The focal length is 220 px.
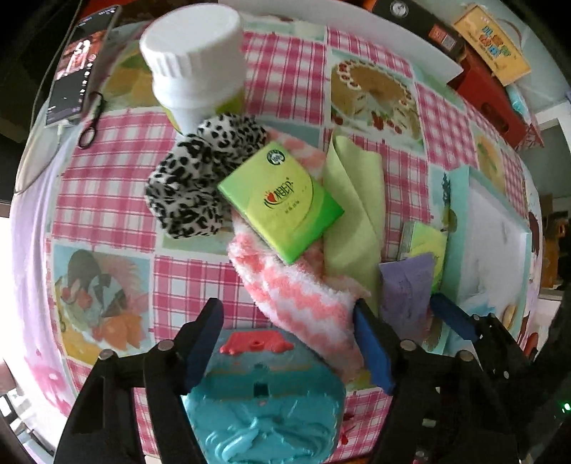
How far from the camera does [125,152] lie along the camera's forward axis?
139 mm

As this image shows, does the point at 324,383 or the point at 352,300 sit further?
the point at 352,300

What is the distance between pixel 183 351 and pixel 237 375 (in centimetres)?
2.9

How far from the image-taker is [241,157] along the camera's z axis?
129 mm

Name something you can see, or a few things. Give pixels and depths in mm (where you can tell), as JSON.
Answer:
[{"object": "leopard-print scrunchie", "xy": [193, 178], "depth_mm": 113}, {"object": "green tissue pack", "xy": [282, 200], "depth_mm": 122}, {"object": "black clip", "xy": [93, 121]}, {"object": "checked tablecloth", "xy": [107, 186], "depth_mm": 135}, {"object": "phone", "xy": [82, 68]}, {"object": "blue moulded toy", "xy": [264, 407], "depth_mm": 74}]

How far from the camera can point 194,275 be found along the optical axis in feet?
0.498

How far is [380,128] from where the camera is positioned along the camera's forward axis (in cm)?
17.9

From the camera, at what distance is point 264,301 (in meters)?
0.132

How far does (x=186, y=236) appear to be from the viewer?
0.394 ft

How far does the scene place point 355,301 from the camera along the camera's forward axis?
11.3cm

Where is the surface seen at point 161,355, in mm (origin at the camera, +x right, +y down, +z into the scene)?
(-47, 42, 66)

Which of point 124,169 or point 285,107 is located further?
point 285,107

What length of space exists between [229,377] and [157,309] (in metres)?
0.098

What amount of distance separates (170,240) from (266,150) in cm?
9.5

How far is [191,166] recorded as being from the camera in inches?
4.17

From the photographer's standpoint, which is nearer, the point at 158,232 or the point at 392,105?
the point at 158,232

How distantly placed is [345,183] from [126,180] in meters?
0.172

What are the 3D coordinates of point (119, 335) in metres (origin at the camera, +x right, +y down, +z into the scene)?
(-0.140, 0.076, 0.135)
